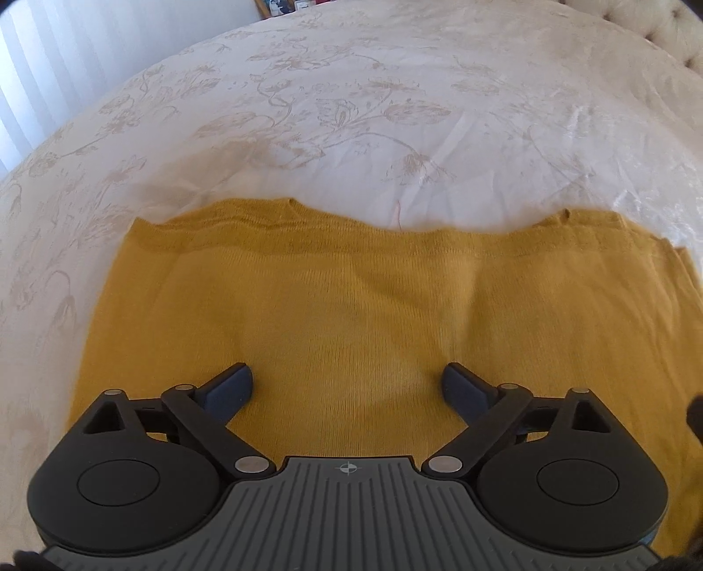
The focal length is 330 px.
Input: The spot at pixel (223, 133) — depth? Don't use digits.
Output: Twenty-seven centimetres
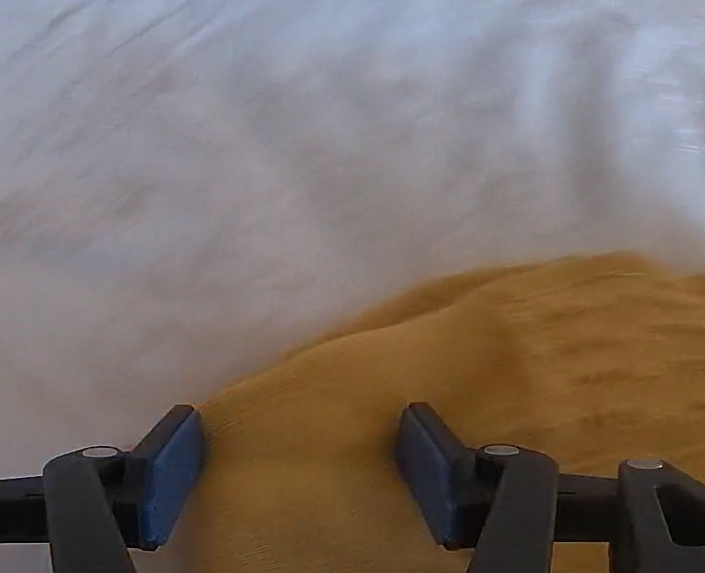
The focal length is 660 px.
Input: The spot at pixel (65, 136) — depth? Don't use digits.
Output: Twenty-two centimetres
